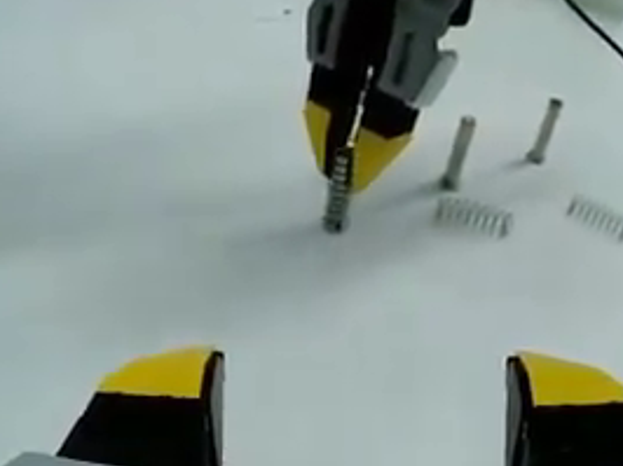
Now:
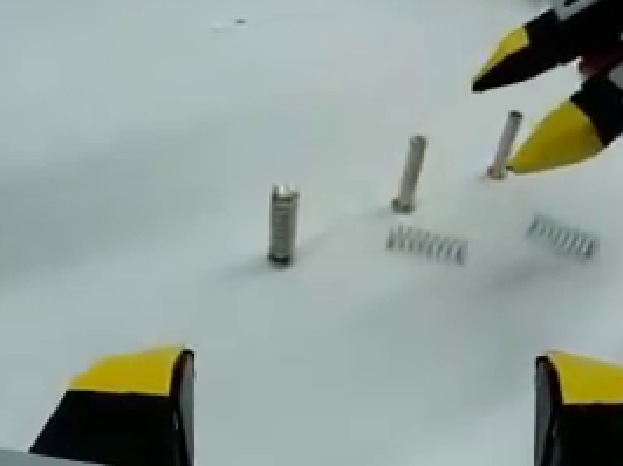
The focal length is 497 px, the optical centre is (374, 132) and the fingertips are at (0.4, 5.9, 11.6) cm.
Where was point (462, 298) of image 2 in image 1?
[502, 273]
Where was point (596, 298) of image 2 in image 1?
out of view
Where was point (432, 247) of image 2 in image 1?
[477, 220]
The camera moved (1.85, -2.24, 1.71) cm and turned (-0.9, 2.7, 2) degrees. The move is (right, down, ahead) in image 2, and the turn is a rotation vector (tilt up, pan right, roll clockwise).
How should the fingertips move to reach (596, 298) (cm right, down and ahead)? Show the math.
In image 1: out of view, so can't triangulate
Estimated depth ≈ 29.6 cm
Right of the camera ≈ 14.9 cm
Down from the camera ≈ 11.1 cm
Offset = (right, down, depth) - fingertips = (14.9, 11.1, 29.6) - (0.4, 5.9, 11.6) = (14.5, 5.2, 18.0) cm
Between the fingers? no
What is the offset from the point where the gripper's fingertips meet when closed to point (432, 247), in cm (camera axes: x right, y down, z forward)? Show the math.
In image 1: (477, 220)
Lens distortion: small
With the camera's turn undone = (477, 220) rotated by (0.9, -2.7, -2) degrees = (455, 208)
Shift in y = 208 - 247 = -39 px
Pixels from centre = 208 - 132 = 76 px
Depth = (focal length · move down - pixels from centre · move ahead) / shift = (497 · (-2.24) - 76 · 1.71) / (-39) = (-1113.28 - 129.96) / (-39) = -1243.24 / (-39) = 31.9 cm
Right of the camera ≈ 3.8 cm
Down from the camera ≈ 7.5 cm
Offset = (right, down, depth) - fingertips = (3.8, 7.5, 31.9) - (0.4, 5.9, 11.6) = (3.4, 1.6, 20.3) cm
Between the fingers? no
